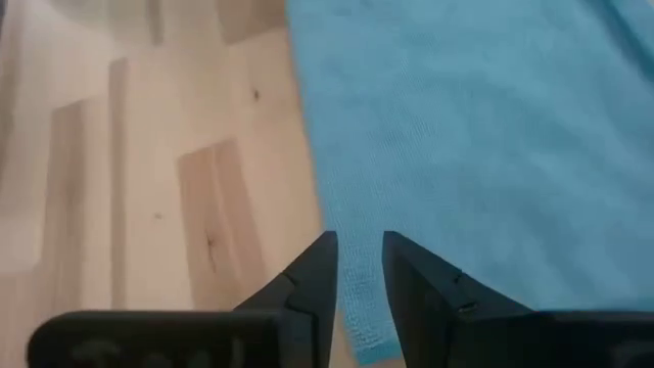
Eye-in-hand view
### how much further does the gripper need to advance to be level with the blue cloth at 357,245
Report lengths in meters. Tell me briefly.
0.036 m more.

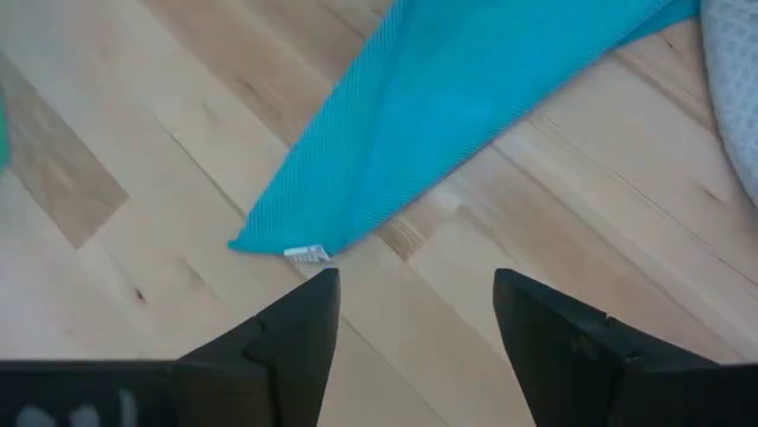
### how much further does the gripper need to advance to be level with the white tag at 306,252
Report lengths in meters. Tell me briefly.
0.089 m more.

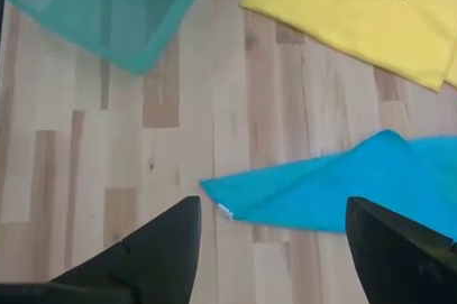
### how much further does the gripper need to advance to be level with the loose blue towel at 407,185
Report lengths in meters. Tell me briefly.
0.313 m more.

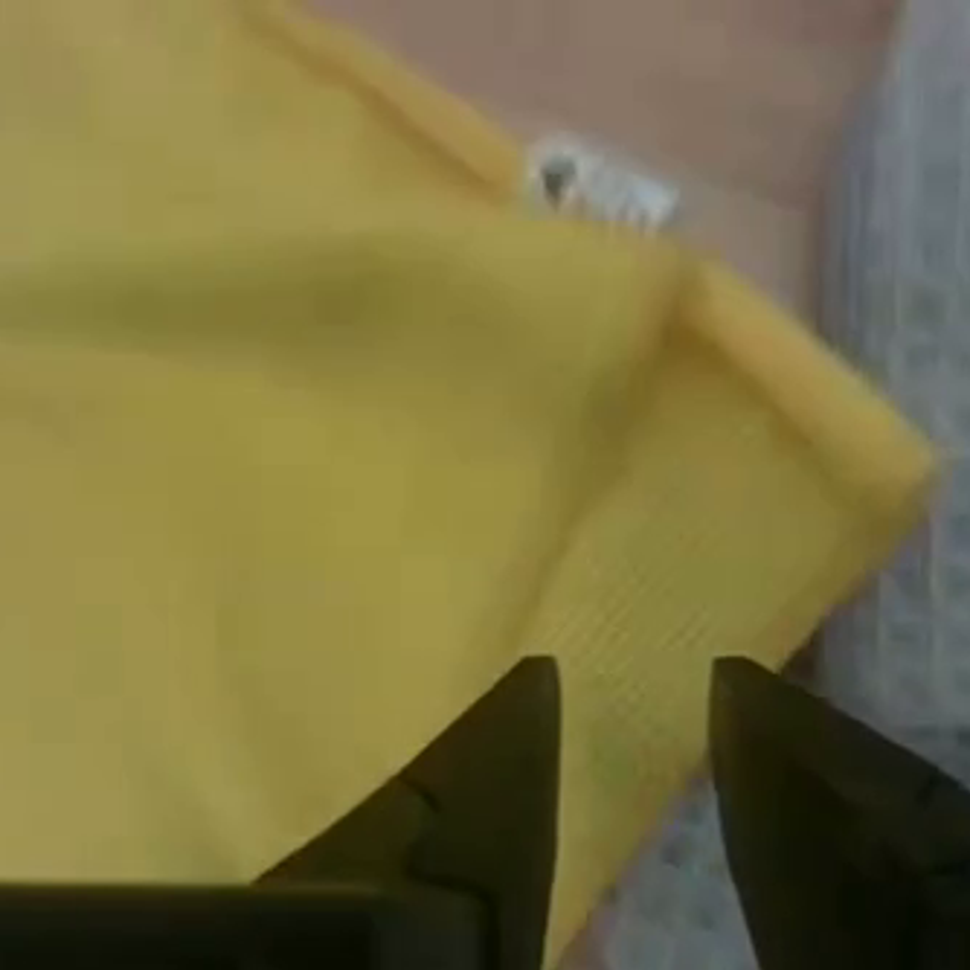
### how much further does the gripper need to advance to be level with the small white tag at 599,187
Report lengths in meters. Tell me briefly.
0.048 m more.

